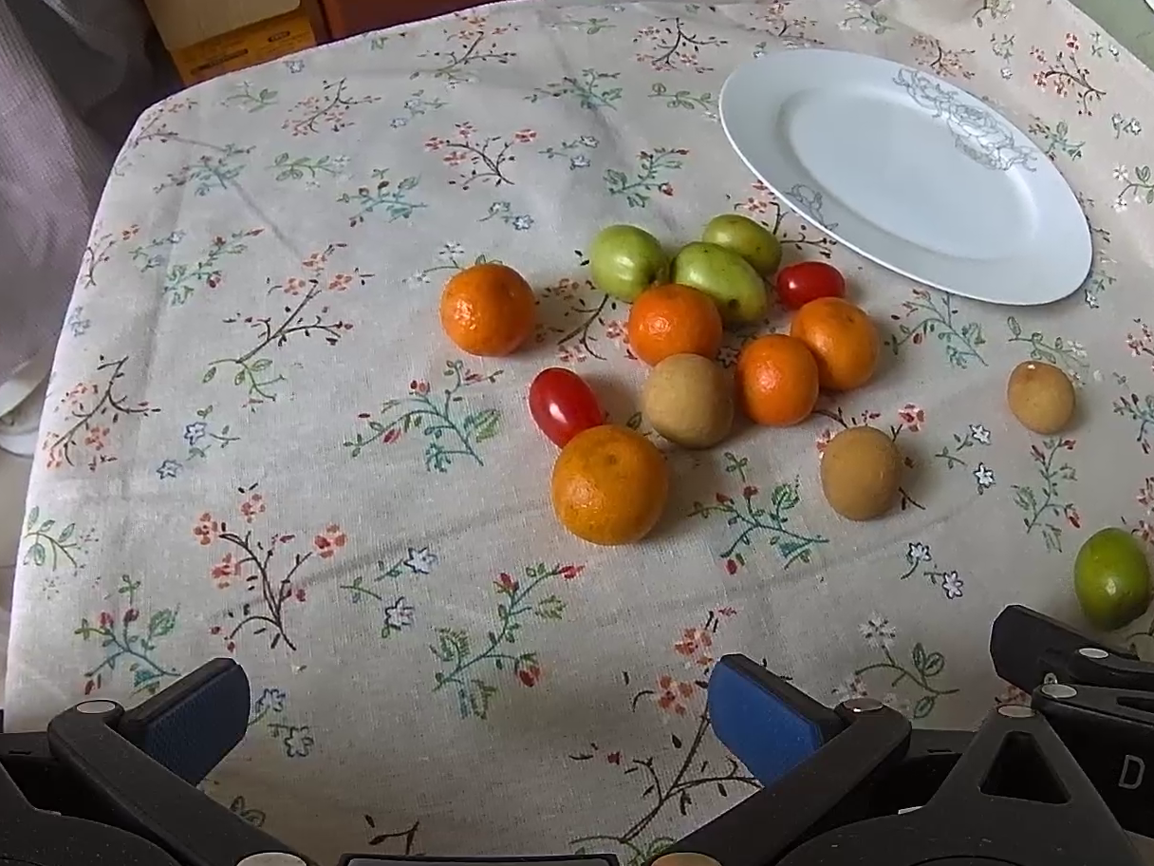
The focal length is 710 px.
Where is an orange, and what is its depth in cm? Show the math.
Pixel: (608, 473)
Edges: (590, 541), (628, 428)
Apparent size = √((628 − 590)² + (541 − 428)²) = 119 px
True size ≈ 3.3 cm
Distance = focal length × true size / apparent size = 710 × 3.3 / 119 = 19.7 cm
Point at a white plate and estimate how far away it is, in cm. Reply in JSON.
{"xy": [919, 177], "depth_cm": 27.6}
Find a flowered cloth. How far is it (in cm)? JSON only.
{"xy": [276, 473], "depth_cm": 23.5}
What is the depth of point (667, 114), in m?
0.316
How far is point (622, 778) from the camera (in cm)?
17.6
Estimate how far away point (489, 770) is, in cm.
18.2
